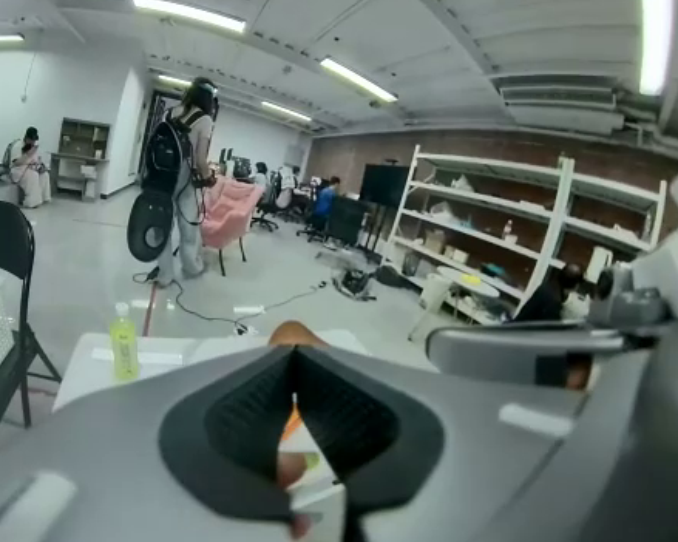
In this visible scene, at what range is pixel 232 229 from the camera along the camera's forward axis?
1939mm

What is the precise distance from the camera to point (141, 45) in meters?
1.862

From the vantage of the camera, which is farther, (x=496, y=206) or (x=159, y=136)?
(x=496, y=206)

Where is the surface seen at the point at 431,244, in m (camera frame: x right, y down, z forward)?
(1.213, -0.317, 3.027)

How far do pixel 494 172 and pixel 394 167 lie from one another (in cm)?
158.8

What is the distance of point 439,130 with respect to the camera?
11.294ft

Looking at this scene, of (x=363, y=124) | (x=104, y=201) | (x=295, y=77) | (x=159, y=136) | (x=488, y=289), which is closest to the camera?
(x=159, y=136)

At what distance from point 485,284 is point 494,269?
3.524ft

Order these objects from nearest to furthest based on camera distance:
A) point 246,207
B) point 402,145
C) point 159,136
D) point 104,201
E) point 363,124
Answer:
point 159,136
point 246,207
point 104,201
point 402,145
point 363,124

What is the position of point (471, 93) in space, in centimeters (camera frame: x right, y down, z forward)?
(195.9, -230.4, 251.8)

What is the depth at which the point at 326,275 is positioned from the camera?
281.8cm

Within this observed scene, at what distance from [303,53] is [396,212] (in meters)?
2.968

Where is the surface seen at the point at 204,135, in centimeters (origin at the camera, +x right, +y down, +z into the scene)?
(-83.5, -85.6, 114.9)

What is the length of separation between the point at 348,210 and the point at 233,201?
1.462 m

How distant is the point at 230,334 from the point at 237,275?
33.06 inches

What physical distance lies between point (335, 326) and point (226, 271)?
1.143 m

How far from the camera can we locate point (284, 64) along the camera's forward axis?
2.751 meters

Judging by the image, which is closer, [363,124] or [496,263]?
[496,263]

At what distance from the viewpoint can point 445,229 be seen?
10.903ft

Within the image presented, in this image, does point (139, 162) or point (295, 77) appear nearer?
point (295, 77)

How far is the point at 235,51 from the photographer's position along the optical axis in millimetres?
2399

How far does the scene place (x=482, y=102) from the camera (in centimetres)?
264.2

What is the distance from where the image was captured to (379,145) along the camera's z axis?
4485 mm
